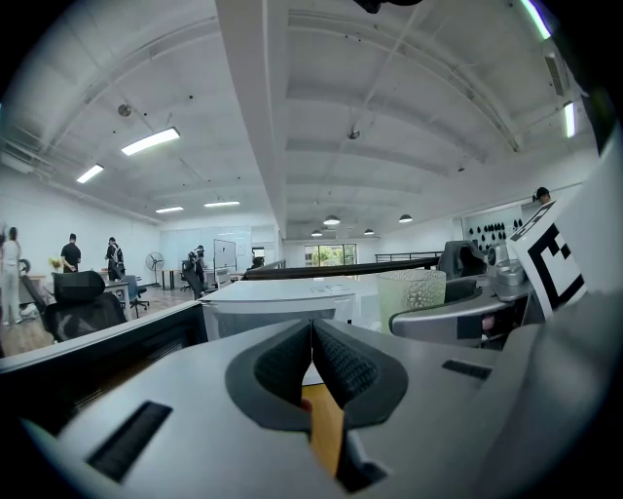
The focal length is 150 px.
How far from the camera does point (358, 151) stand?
12.446 feet

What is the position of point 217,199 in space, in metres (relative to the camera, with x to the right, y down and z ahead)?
(-4.154, -2.207, 5.757)

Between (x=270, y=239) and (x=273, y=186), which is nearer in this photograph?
(x=273, y=186)

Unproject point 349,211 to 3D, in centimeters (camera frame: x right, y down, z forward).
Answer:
(196.0, -184.7, 713.4)

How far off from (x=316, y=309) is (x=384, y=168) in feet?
18.664

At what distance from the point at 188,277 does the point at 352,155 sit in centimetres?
509.9

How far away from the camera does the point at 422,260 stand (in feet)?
4.040

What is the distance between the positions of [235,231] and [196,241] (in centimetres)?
181.3

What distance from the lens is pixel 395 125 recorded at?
2669mm

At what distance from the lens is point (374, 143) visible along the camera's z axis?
3.429m

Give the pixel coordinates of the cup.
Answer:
[411, 289]

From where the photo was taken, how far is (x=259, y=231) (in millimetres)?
6480

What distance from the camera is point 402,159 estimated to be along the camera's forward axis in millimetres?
3928

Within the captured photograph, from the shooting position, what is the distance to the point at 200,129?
232.3cm

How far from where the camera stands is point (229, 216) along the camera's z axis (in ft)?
19.670

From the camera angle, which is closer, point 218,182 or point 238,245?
point 218,182

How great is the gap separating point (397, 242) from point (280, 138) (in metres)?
6.907
